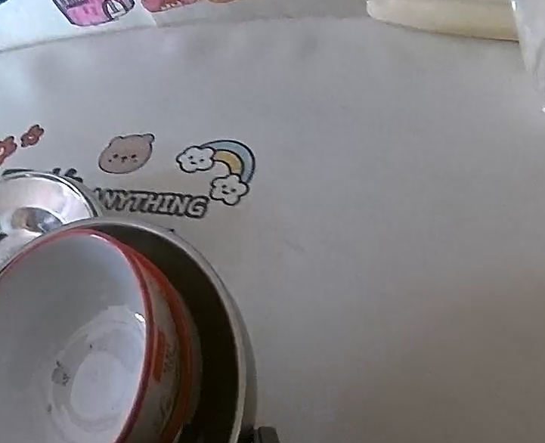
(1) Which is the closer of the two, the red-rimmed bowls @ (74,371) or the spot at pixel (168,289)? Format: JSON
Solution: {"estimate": "spot at pixel (168,289)"}
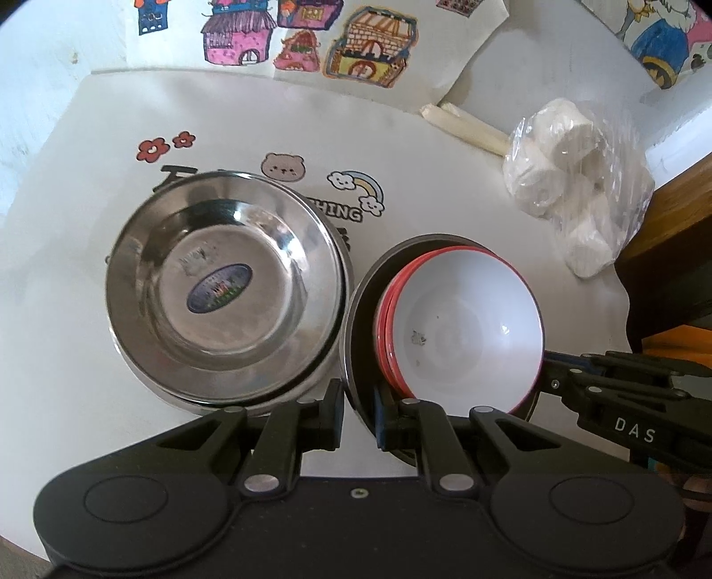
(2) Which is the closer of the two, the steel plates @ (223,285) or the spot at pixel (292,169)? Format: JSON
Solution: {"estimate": "steel plates @ (223,285)"}
